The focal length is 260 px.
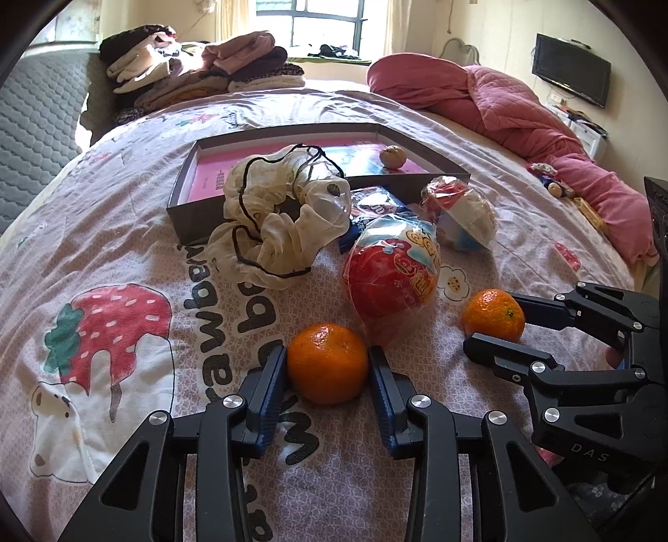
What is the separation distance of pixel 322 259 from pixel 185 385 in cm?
11.3

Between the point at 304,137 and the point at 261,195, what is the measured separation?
27.0 cm

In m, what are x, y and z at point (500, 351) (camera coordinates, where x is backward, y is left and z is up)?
(-0.109, -0.088, -0.034)

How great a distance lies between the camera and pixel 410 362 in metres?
0.13

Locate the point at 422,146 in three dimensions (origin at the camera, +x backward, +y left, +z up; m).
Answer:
(-0.303, -0.128, 0.193)

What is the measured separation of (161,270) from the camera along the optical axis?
16.0 centimetres

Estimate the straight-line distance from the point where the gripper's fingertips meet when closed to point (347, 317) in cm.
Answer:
2.5

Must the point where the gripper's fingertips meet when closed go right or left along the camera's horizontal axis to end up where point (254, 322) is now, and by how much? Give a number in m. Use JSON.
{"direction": "left", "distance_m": 0.042}

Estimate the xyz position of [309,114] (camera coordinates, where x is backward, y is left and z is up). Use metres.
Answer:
(-0.499, 0.046, 0.398)

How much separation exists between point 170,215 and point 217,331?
0.344 feet

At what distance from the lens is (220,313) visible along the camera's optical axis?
0.456 ft

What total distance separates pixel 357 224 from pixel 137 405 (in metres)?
0.17

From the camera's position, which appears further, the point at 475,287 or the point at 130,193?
the point at 130,193

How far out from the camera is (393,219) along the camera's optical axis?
0.13 metres

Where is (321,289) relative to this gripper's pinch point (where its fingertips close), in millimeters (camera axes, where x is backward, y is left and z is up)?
(-24, 5, 32)

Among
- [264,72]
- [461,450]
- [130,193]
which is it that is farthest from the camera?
[264,72]

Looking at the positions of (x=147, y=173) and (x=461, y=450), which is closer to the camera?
(x=461, y=450)

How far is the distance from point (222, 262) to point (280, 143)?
0.30 m

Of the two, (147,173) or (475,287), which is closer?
(475,287)

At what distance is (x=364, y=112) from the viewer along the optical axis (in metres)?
0.53

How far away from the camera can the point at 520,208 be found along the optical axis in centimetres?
27.0

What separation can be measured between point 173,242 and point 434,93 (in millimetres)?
939

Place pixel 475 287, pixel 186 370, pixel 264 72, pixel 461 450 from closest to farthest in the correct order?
pixel 461 450, pixel 186 370, pixel 475 287, pixel 264 72

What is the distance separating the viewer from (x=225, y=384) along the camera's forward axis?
11.5 centimetres

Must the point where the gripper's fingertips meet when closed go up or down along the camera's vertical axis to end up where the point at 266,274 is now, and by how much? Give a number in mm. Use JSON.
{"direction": "up", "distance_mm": 40}

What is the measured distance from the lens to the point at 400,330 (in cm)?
12.3

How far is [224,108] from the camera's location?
1.775 ft
